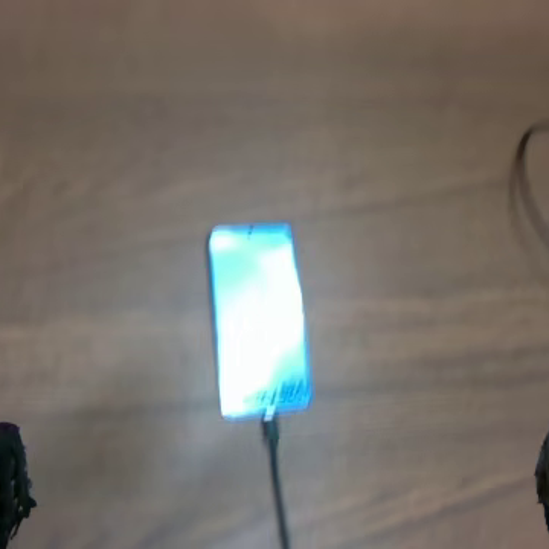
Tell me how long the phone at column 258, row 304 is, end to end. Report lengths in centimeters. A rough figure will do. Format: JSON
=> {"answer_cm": 16}
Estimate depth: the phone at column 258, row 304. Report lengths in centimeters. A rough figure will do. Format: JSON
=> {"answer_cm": 42}
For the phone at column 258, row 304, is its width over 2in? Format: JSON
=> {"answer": true}
